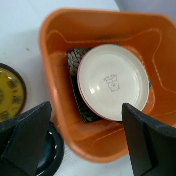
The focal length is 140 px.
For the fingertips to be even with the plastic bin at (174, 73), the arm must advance 22.6 cm.
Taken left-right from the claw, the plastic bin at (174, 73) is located 25.2 cm right.
